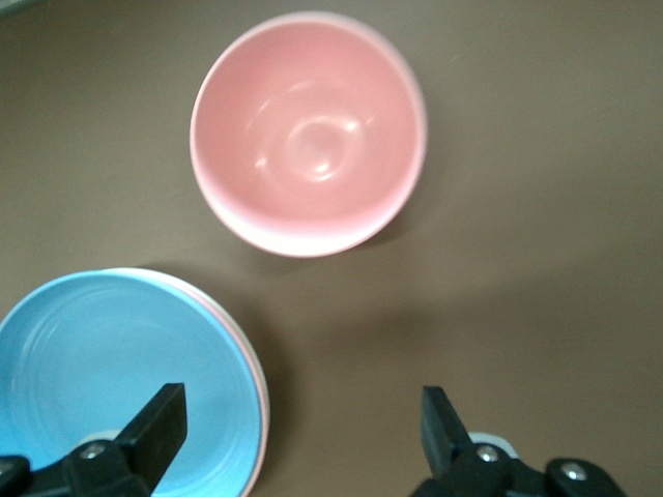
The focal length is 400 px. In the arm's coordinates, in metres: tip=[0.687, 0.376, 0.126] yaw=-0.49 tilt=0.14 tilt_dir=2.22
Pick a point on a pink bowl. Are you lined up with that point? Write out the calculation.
Pink bowl: at (309, 118)
Spot straight below the gripper: (339, 320)
Offset right in the picture ≈ -0.017 m
Offset up in the picture ≈ 0.143 m
Picture right, in the arm's axes = (cos(yaw), sin(yaw)) = (cos(-0.49), sin(-0.49)) = (0.882, -0.471)
Picture up, in the arm's axes = (-sin(yaw), cos(yaw)) = (0.471, 0.882)
Move = offset right × picture right + offset up × picture up = -0.017 × (0.882, -0.471) + 0.143 × (0.471, 0.882) = (0.052, 0.134) m
Goal = tip + move = (0.687, 0.376) + (0.052, 0.134) = (0.739, 0.510) m
Distance to move = √(0.052² + 0.134²) = 0.144 m
Lined up (within 0.02 m)? 0.144 ≥ 0.02, so no
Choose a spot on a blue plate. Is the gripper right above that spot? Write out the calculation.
Blue plate: at (95, 341)
Spot straight below the gripper: (339, 320)
Offset right in the picture ≈ -0.180 m
Offset up in the picture ≈ -0.012 m
Picture right, in the arm's axes = (cos(yaw), sin(yaw)) = (cos(-0.49), sin(-0.49)) = (0.882, -0.471)
Picture up, in the arm's axes = (-sin(yaw), cos(yaw)) = (0.471, 0.882)
Move = offset right × picture right + offset up × picture up = -0.180 × (0.882, -0.471) + (-0.012) × (0.471, 0.882) = (-0.164, 0.074) m
Goal = tip + move = (0.687, 0.376) + (-0.164, 0.074) = (0.523, 0.450) m
Distance to move = √((-0.164)² + 0.074²) = 0.180 m
Lined up (within 0.02 m)? 0.180 ≥ 0.02, so no
